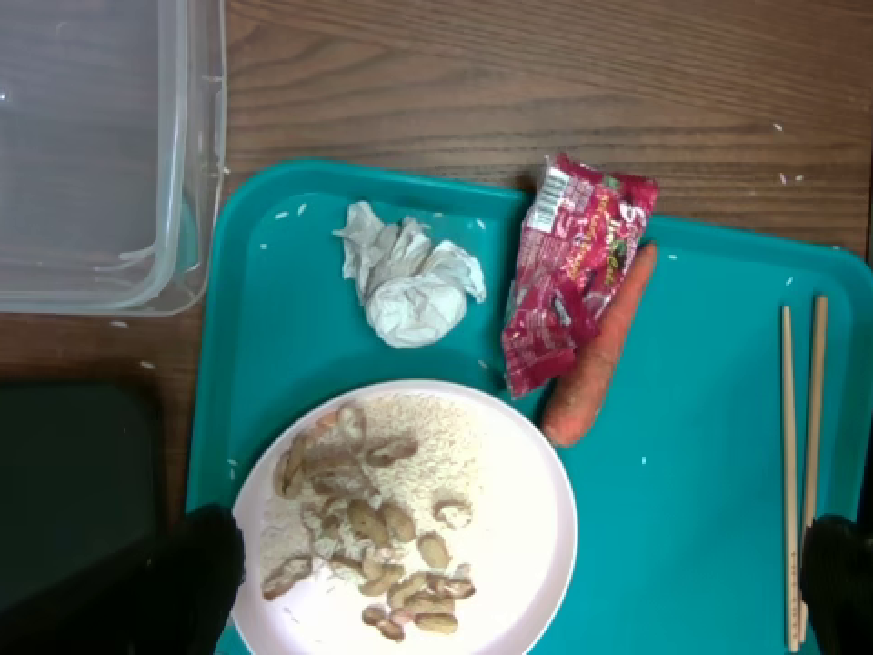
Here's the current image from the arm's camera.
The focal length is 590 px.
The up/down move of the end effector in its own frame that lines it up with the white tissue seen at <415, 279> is 0.036m down.
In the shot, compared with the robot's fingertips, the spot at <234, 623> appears lower.
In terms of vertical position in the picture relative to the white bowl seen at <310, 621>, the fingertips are further up.
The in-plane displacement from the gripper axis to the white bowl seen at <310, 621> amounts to 0.115m to the left and 0.210m down.
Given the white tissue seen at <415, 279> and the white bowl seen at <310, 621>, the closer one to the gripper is the white tissue.
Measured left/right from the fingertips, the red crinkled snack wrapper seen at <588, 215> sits 0.035m to the right.
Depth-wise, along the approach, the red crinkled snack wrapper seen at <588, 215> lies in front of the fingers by 0.241m.
